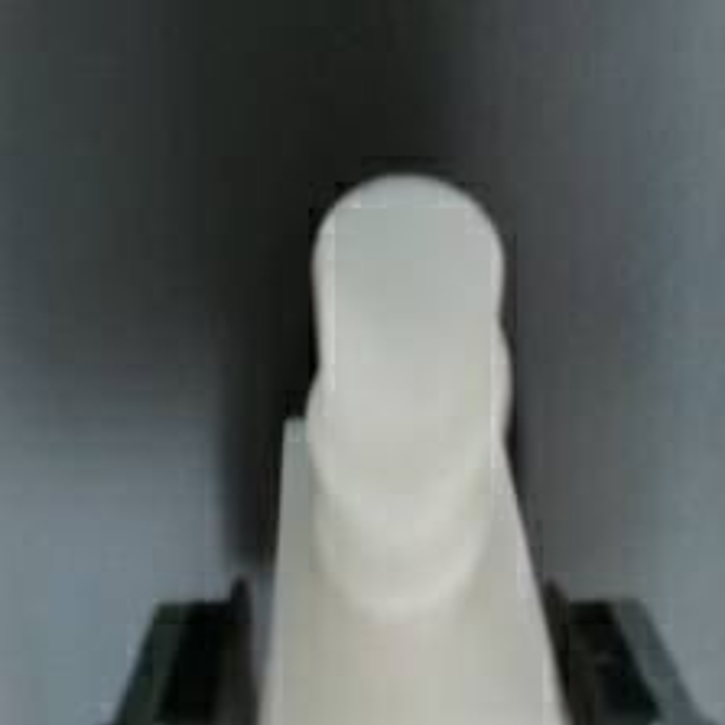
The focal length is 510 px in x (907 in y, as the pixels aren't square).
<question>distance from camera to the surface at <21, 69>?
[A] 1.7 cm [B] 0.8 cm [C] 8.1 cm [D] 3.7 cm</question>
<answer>[C] 8.1 cm</answer>
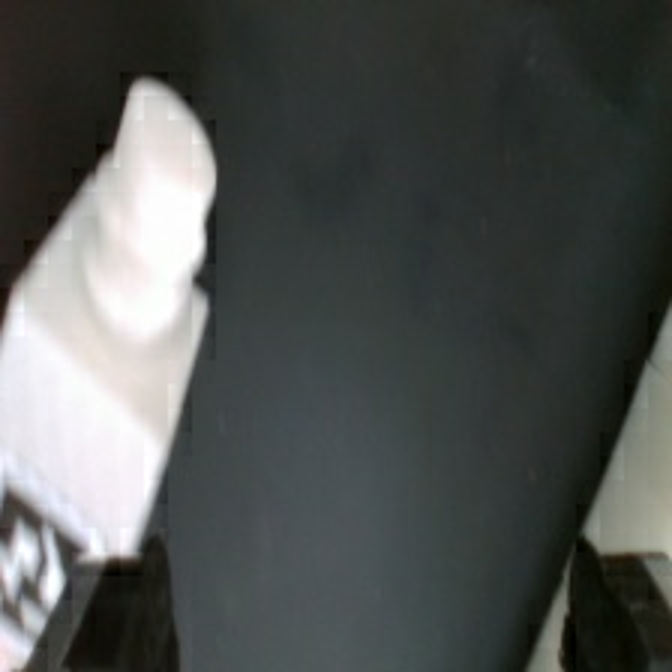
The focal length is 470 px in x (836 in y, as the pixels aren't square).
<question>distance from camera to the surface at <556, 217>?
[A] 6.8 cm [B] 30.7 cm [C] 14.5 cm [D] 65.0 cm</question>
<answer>[C] 14.5 cm</answer>
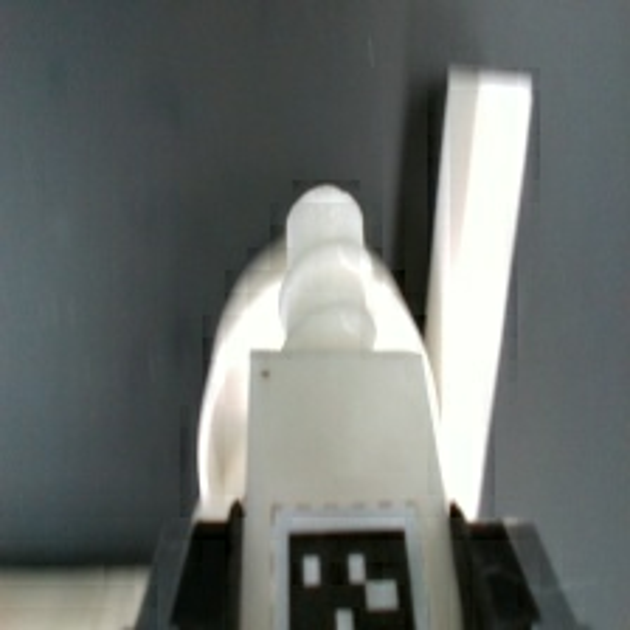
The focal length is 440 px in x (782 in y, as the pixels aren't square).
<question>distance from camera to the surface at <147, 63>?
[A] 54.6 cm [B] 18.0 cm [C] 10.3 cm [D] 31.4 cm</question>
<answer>[B] 18.0 cm</answer>
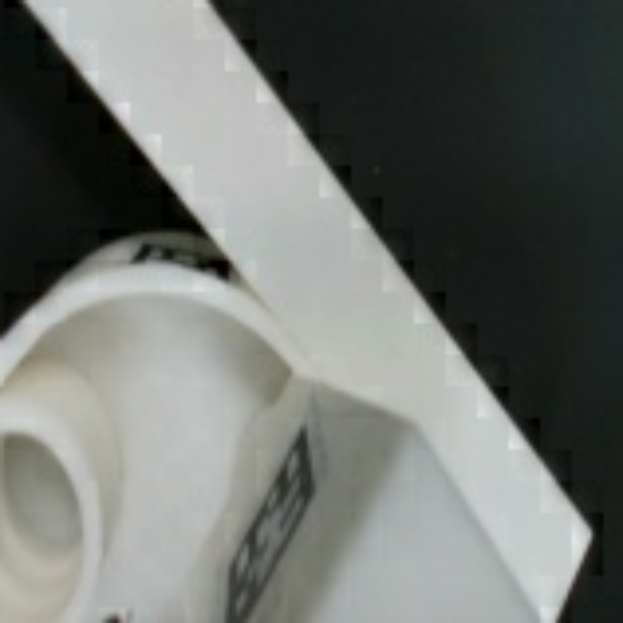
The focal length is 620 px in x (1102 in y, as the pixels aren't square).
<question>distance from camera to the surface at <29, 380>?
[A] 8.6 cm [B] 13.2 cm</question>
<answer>[B] 13.2 cm</answer>
